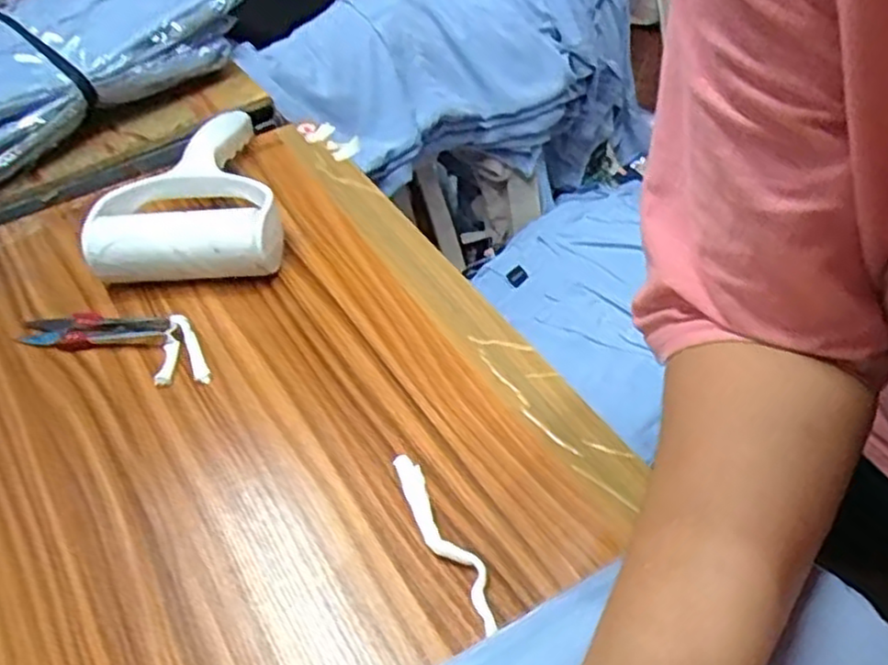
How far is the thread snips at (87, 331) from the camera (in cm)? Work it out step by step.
Edges: (19, 338), (171, 324)
Real size ≈ 9.2 cm
Apparent size = √((171 - 19)² + (338 - 324)²) = 153 px
Focal length ≈ 720 px
Depth = focal length · real size / apparent size = 720 · 9.2 / 153 = 43.3 cm
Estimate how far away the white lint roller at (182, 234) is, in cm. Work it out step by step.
Edges: (81, 230), (284, 228)
Real size ≈ 14.0 cm
Apparent size = √((284 - 81)² + (230 - 228)²) = 203 px
Depth = focal length · real size / apparent size = 720 · 14.0 / 203 = 49.7 cm
